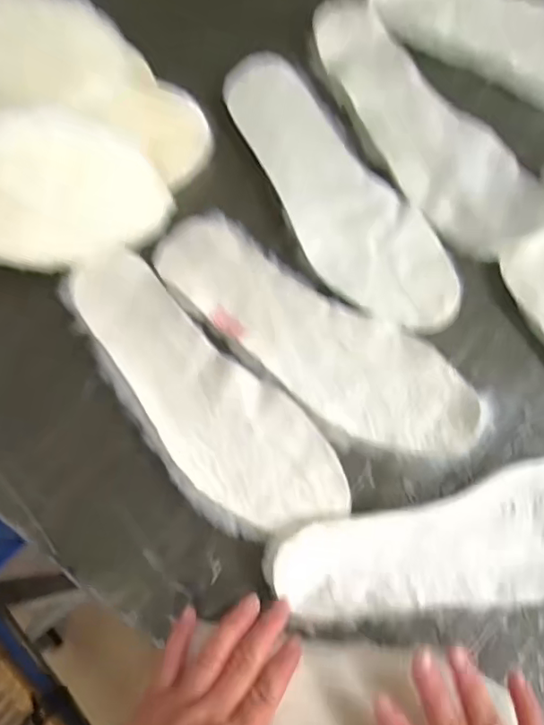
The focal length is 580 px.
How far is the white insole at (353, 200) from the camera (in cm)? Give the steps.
Endpoints: (228, 72), (446, 327)
Actual span ≈ 26.9 cm
Apparent span = √((446 − 228)² + (327 − 72)²) = 335 px
Distance = focal length × actual span / apparent span = 580 × 26.9 / 335 = 46.6 cm
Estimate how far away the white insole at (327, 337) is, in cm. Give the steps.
Endpoints: (156, 251), (472, 449)
Actual span ≈ 28.6 cm
Apparent span = √((472 − 156)² + (449 − 251)²) = 373 px
Distance = focal length × actual span / apparent span = 580 × 28.6 / 373 = 44.5 cm
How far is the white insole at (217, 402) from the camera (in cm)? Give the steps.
Endpoints: (94, 261), (299, 525)
Actual span ≈ 24.9 cm
Apparent span = √((299 − 94)² + (525 − 261)²) = 334 px
Distance = focal length × actual span / apparent span = 580 × 24.9 / 334 = 43.2 cm
